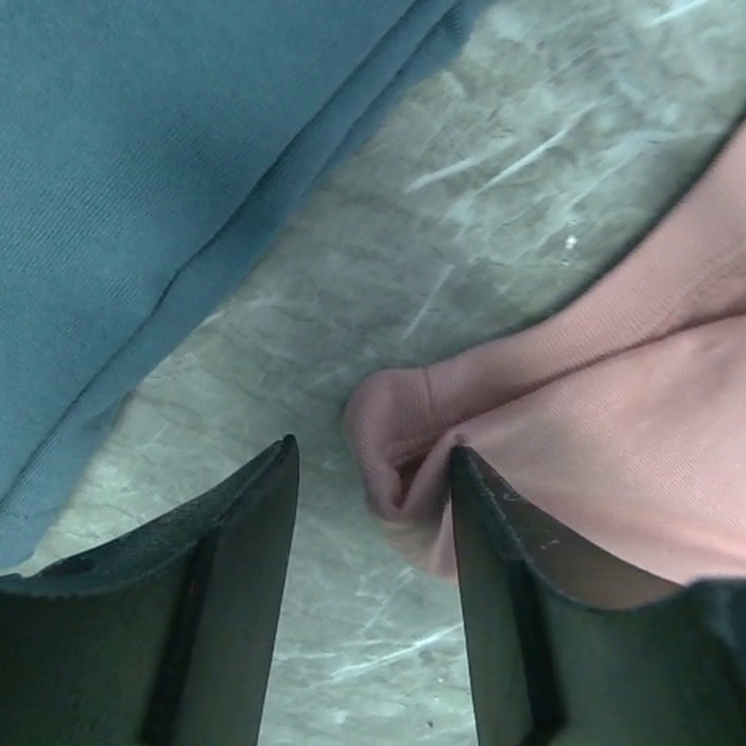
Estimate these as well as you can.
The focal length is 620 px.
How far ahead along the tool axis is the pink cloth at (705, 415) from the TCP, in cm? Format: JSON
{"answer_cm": 1}
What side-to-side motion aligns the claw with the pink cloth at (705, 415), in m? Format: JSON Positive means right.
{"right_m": 0.08}
